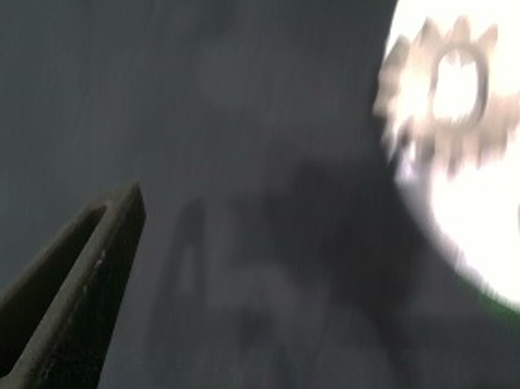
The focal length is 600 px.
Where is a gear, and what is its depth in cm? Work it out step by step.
Pixel: (454, 121)
Edges: (422, 26), (463, 159)
Span in the image = √((463 - 422)² + (159 - 26)²) = 139 px
Physical span ≈ 4.1 cm
Depth = focal length × physical span / span in the image = 600 × 4.1 / 139 = 17.7 cm
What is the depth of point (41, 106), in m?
0.18
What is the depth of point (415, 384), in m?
0.19
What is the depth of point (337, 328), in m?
0.19
